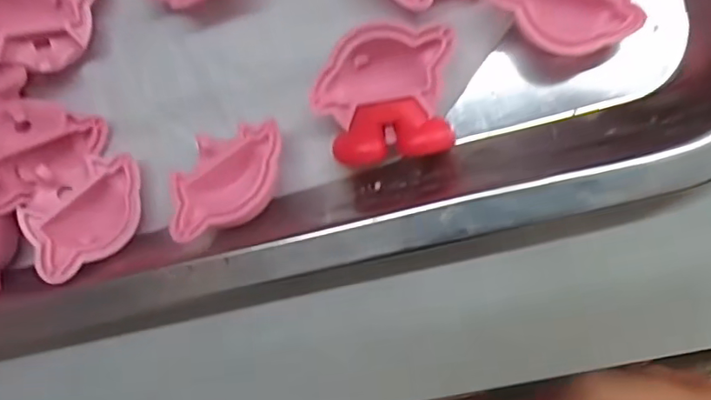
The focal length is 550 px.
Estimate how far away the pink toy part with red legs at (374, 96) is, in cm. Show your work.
Endpoints: (378, 23), (378, 164)
True size ≈ 3.6 cm
Size in pixels = 164 - 23 = 141 px
Depth = focal length * true size / size in pixels = 550 * 3.6 / 141 = 14.0 cm
